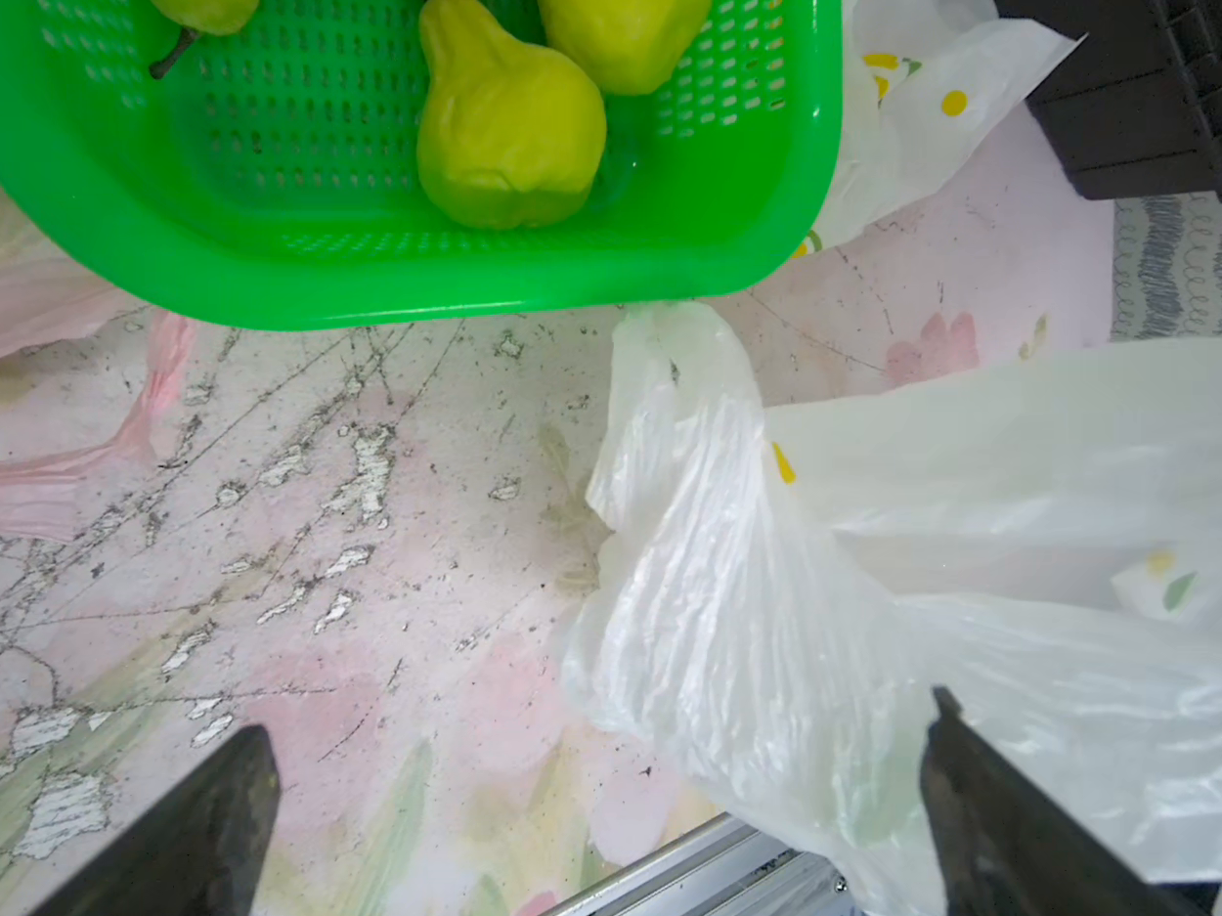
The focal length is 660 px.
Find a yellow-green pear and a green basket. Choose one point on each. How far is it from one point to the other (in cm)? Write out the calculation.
Yellow-green pear: at (512, 129), depth ≈ 22.6 cm
Green basket: at (226, 187), depth ≈ 24.1 cm
Offset in the image plane ≈ 10.8 cm
Depth offset = 24.1 − 22.6 = 1.5 cm
Distance = √(offset in the image plane² + depth offset²) = √(10.8² + 1.5²) = 10.9 cm
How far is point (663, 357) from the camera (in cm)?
21.0
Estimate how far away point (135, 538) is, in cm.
23.6
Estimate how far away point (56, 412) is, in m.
0.222
